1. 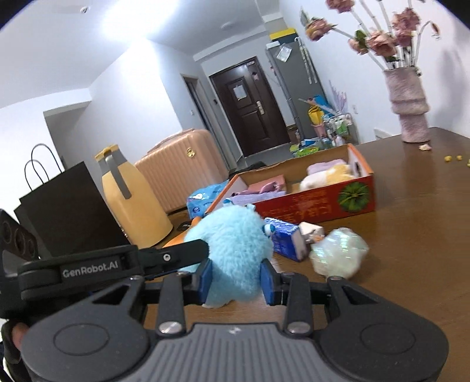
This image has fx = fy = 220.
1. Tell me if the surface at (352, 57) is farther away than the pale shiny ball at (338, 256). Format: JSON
{"result": true}
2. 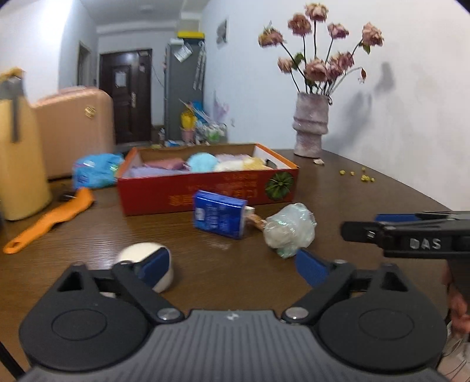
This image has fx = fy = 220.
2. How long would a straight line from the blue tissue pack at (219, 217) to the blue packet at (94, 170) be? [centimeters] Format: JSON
{"result_cm": 34.4}
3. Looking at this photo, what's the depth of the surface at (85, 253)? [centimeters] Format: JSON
{"result_cm": 25.1}
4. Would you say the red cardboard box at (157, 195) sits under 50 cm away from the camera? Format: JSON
{"result": true}
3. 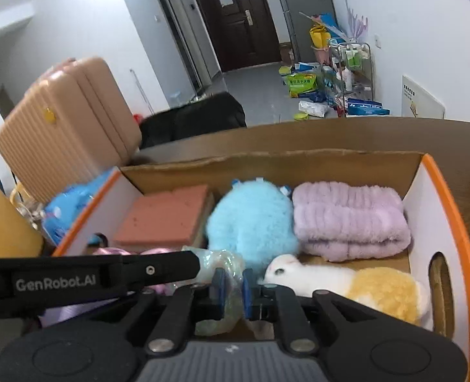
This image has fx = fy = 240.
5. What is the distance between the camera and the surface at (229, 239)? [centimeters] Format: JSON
{"result_cm": 19.8}
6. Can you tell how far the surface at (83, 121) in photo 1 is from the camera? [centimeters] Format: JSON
{"result_cm": 296.8}
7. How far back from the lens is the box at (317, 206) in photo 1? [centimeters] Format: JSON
{"result_cm": 36.3}
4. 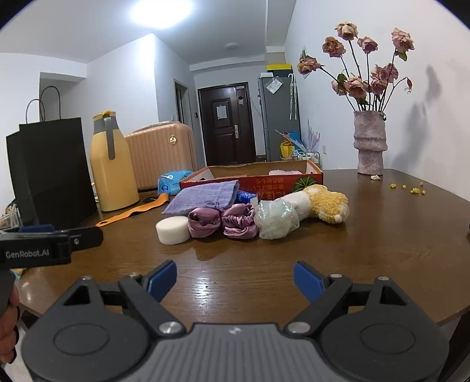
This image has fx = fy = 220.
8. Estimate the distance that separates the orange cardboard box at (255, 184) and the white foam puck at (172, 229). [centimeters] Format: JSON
{"result_cm": 21.1}
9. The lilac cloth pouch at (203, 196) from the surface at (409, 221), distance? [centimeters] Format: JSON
{"result_cm": 40.3}
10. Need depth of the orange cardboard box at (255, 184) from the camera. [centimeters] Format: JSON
{"result_cm": 47.1}
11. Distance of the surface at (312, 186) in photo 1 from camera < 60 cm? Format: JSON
{"result": true}
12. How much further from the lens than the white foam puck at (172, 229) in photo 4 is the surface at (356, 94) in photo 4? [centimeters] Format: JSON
{"result_cm": 17.0}
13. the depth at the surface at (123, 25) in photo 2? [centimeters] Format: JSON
{"result_cm": 299.6}
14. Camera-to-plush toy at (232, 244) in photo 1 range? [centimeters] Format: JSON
{"result_cm": 15.4}
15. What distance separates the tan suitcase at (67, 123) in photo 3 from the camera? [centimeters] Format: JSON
{"result_cm": 29.2}
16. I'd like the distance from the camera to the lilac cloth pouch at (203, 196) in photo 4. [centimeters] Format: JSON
{"result_cm": 39.5}
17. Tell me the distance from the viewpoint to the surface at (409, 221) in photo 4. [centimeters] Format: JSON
{"result_cm": 32.5}
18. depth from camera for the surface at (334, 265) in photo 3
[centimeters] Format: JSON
{"result_cm": 18.1}
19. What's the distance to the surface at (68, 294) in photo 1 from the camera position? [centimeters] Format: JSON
{"result_cm": 8.4}
